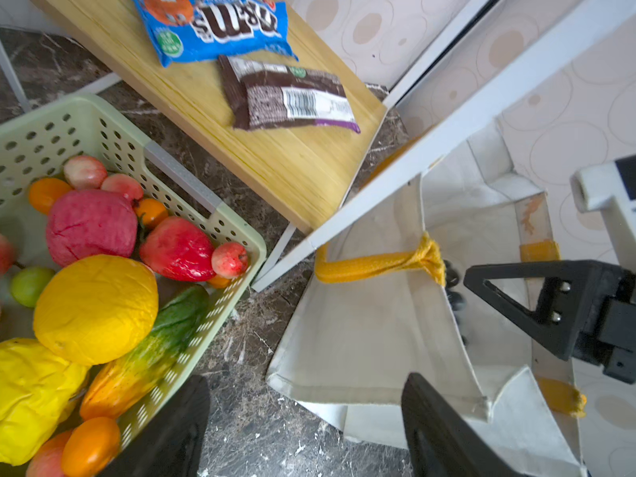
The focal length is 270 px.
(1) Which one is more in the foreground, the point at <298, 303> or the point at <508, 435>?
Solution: The point at <508, 435>.
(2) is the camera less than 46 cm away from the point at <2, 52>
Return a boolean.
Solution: True
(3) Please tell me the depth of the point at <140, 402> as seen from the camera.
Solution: 21.1 cm.
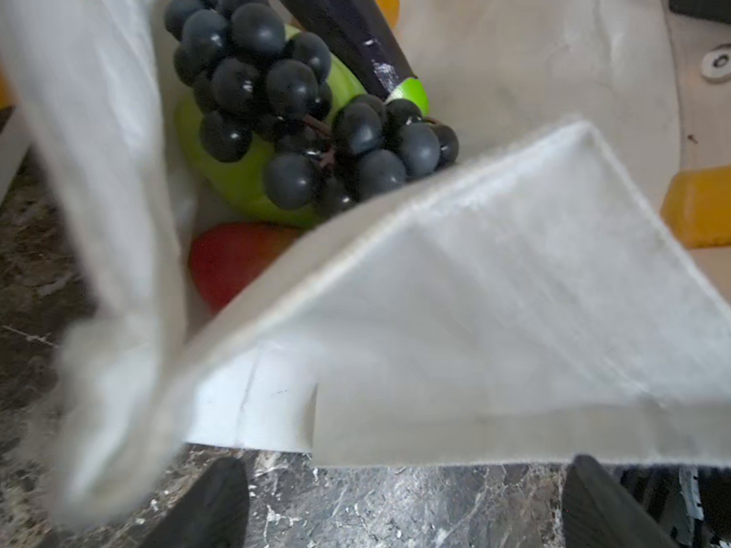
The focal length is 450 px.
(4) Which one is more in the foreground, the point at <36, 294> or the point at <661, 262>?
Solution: The point at <661, 262>.
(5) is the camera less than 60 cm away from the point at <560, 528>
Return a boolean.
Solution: True
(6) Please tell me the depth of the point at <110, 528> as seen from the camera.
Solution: 22.1 cm.
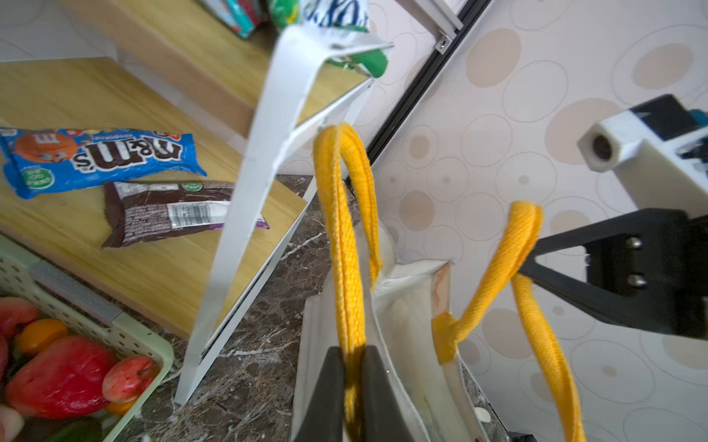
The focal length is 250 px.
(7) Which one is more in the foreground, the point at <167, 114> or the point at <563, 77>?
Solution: The point at <167, 114>.
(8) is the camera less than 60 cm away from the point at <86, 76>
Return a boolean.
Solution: True
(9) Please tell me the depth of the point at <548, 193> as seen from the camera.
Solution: 47.8 cm.
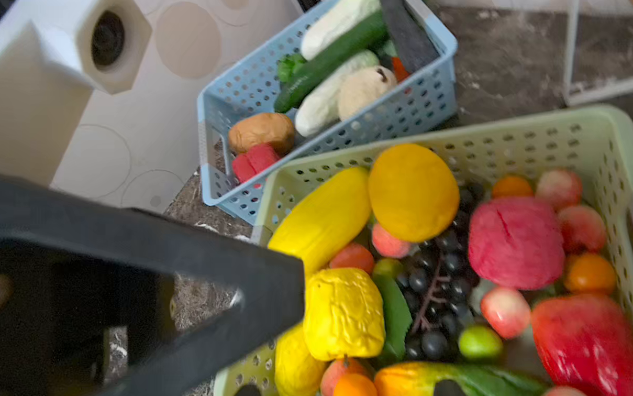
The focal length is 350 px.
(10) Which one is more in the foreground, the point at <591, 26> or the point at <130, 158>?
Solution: The point at <591, 26>.
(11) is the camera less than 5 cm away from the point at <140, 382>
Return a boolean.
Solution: False
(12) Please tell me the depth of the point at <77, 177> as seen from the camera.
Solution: 53.5 cm.
